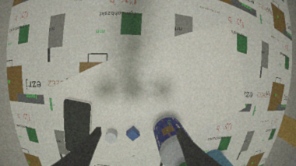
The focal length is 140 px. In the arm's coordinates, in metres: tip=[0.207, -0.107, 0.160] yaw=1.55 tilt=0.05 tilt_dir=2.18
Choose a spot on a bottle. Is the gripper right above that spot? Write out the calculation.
Bottle: pixel (170, 145)
Where the gripper would land: (136, 99)
Gap right in the picture ≈ 0.050 m
Gap up in the picture ≈ -0.045 m
Picture right, in the arm's axes = (cos(yaw), sin(yaw)) = (cos(1.55), sin(1.55)) = (0.021, 1.000)
Picture up, in the arm's axes = (-sin(yaw), cos(yaw)) = (-1.000, 0.021)
Move = gap right × picture right + gap up × picture up = 0.050 × (0.021, 1.000) + (-0.045) × (-1.000, 0.021) = (0.046, 0.049) m
Goal = tip + move = (0.207, -0.107) + (0.046, 0.049) = (0.253, -0.058) m
Length of the move = √(0.046² + 0.049²) = 0.067 m
Lined up (within 0.02 m)? 0.067 ≥ 0.02, so no
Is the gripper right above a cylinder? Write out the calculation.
Cylinder: pixel (111, 135)
Where the gripper would land: (136, 99)
Gap right in the picture ≈ -0.053 m
Gap up in the picture ≈ -0.076 m
Picture right, in the arm's axes = (cos(yaw), sin(yaw)) = (cos(1.55), sin(1.55)) = (0.021, 1.000)
Picture up, in the arm's axes = (-sin(yaw), cos(yaw)) = (-1.000, 0.021)
Move = gap right × picture right + gap up × picture up = -0.053 × (0.021, 1.000) + (-0.076) × (-1.000, 0.021) = (0.075, -0.055) m
Goal = tip + move = (0.207, -0.107) + (0.075, -0.055) = (0.282, -0.162) m
Length of the move = √(0.075² + (-0.055)²) = 0.093 m
Lined up (within 0.02 m)? 0.093 ≥ 0.02, so no
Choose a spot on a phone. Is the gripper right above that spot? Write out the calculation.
Phone: pixel (76, 121)
Where the gripper would land: (136, 99)
Gap right in the picture ≈ -0.138 m
Gap up in the picture ≈ -0.054 m
Picture right, in the arm's axes = (cos(yaw), sin(yaw)) = (cos(1.55), sin(1.55)) = (0.021, 1.000)
Picture up, in the arm's axes = (-sin(yaw), cos(yaw)) = (-1.000, 0.021)
Move = gap right × picture right + gap up × picture up = -0.138 × (0.021, 1.000) + (-0.054) × (-1.000, 0.021) = (0.051, -0.139) m
Goal = tip + move = (0.207, -0.107) + (0.051, -0.139) = (0.258, -0.246) m
Length of the move = √(0.051² + (-0.139)²) = 0.148 m
Lined up (within 0.02 m)? 0.148 ≥ 0.02, so no
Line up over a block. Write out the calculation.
Block: pixel (132, 133)
Where the gripper would land: (136, 99)
Gap right in the picture ≈ -0.009 m
Gap up in the picture ≈ -0.071 m
Picture right, in the arm's axes = (cos(yaw), sin(yaw)) = (cos(1.55), sin(1.55)) = (0.021, 1.000)
Picture up, in the arm's axes = (-sin(yaw), cos(yaw)) = (-1.000, 0.021)
Move = gap right × picture right + gap up × picture up = -0.009 × (0.021, 1.000) + (-0.071) × (-1.000, 0.021) = (0.071, -0.010) m
Goal = tip + move = (0.207, -0.107) + (0.071, -0.010) = (0.278, -0.117) m
Length of the move = √(0.071² + (-0.010)²) = 0.072 m
Lined up already (within 0.02 m)? 0.072 ≥ 0.02, so no
